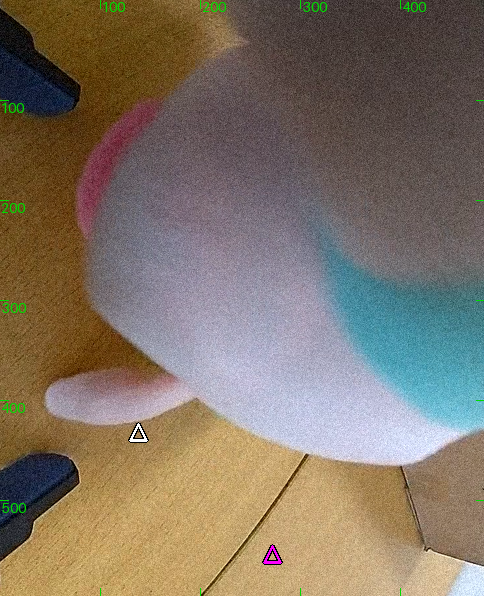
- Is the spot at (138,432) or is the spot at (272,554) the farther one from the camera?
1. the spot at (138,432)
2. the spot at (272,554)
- 2. the spot at (272,554)
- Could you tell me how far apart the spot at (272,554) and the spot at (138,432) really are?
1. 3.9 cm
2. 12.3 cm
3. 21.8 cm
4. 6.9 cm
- 2. 12.3 cm
